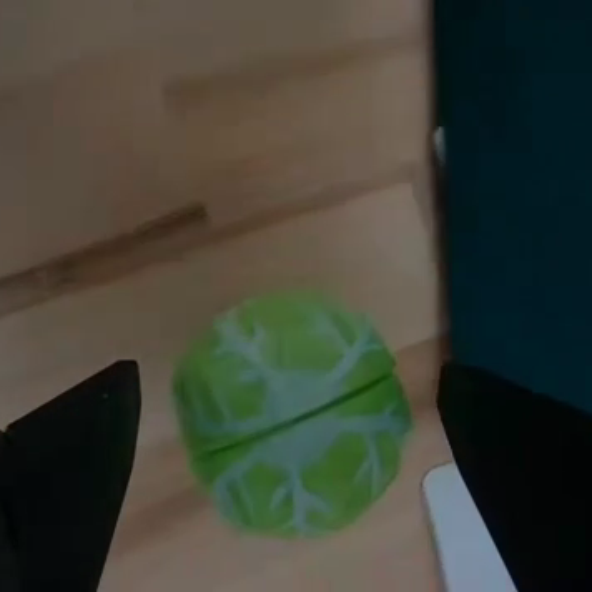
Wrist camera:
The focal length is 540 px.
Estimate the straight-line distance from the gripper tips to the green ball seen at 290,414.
It's 1 centimeter.

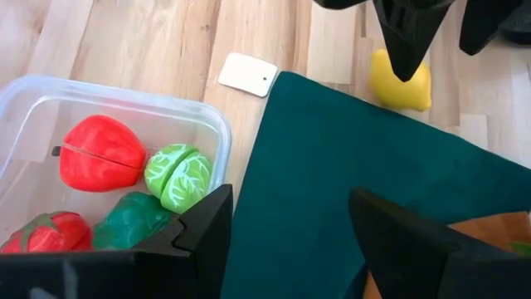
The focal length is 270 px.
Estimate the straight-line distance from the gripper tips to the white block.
It's 18 centimeters.

